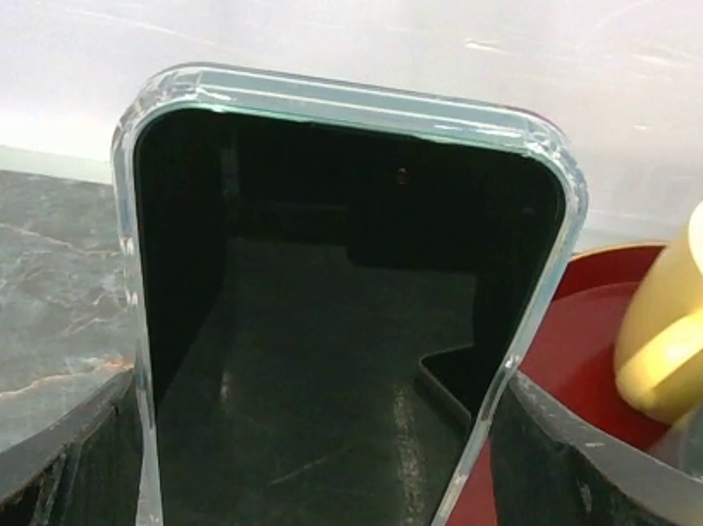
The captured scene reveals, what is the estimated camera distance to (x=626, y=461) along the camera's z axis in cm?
9.4

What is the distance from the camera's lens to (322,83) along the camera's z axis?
0.103m

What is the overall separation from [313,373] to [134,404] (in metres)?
0.035

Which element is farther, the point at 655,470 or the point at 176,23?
the point at 176,23

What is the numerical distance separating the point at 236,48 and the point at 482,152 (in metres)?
0.287

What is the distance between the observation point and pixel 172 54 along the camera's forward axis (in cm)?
36.7

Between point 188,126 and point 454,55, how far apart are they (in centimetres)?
27.8

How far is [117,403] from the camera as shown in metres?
0.120

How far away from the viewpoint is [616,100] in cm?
36.3

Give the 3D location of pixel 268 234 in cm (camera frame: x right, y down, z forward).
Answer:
(-1.4, -0.5, 11.2)

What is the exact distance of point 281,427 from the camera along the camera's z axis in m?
0.143

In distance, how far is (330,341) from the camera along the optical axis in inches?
5.01

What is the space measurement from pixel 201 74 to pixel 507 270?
59 millimetres

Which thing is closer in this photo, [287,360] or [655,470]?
[655,470]

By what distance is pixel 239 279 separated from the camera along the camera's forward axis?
0.388 ft

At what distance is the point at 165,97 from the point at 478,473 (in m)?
0.261

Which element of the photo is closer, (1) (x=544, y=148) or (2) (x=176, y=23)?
(1) (x=544, y=148)

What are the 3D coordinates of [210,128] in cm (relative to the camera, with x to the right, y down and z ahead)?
(-2.1, -2.0, 10.0)

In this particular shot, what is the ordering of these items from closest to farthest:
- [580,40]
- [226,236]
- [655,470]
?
1. [655,470]
2. [226,236]
3. [580,40]

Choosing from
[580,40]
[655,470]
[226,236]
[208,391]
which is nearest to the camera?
[655,470]

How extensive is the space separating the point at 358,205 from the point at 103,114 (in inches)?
13.37

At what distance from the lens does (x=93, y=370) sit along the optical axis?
32.8 cm

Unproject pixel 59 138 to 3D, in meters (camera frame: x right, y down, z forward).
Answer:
(-0.180, -0.077, 0.415)
